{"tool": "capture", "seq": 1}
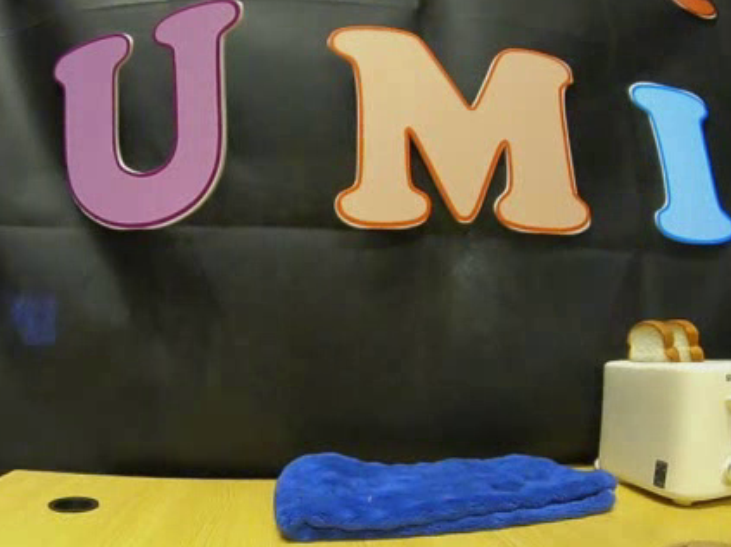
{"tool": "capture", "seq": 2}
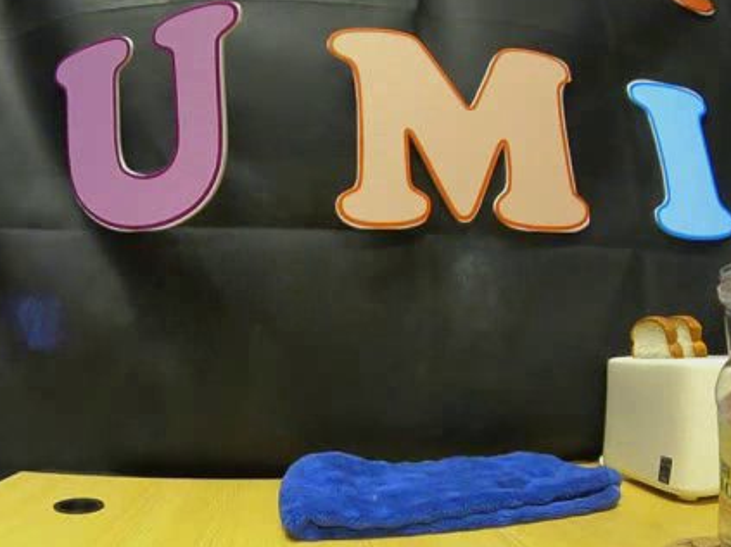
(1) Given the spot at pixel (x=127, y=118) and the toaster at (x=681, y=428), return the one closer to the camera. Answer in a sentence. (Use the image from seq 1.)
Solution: I'd say the toaster at (x=681, y=428).
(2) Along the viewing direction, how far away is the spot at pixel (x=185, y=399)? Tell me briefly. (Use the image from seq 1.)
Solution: Around 61.9 centimetres.
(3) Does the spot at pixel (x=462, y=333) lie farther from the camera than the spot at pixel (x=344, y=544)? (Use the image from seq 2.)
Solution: yes
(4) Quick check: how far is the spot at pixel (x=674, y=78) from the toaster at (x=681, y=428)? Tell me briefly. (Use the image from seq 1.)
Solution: 65.4 centimetres or so.
